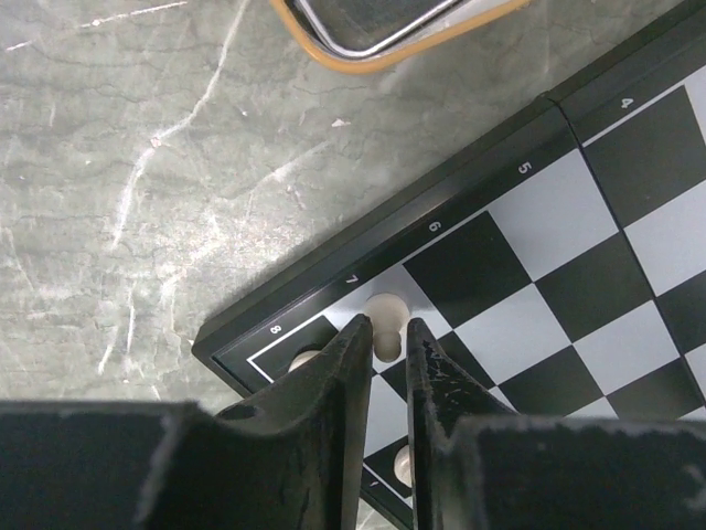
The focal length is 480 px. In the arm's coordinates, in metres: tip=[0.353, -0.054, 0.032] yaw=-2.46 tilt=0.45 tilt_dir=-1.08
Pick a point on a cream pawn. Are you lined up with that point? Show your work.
Cream pawn: pixel (386, 310)
Where the gripper would land: (389, 323)
Gap right in the image ≈ -0.001 m
Gap up in the image ≈ 0.002 m
Image right, in the arm's axes = (cos(yaw), sin(yaw)) = (cos(-2.46), sin(-2.46)) = (-0.777, -0.630)
Image up, in the arm's axes = (-sin(yaw), cos(yaw)) = (0.630, -0.777)
Move = gap right × image right + gap up × image up = -0.001 × (-0.777, -0.630) + 0.002 × (0.630, -0.777) = (0.002, -0.001) m
New position = tip + move = (0.353, -0.054) + (0.002, -0.001) = (0.355, -0.055) m
Length of the move = √(0.002² + (-0.001)²) = 0.002 m
Lined up (within 0.02 m)? 0.002 < 0.02, so yes
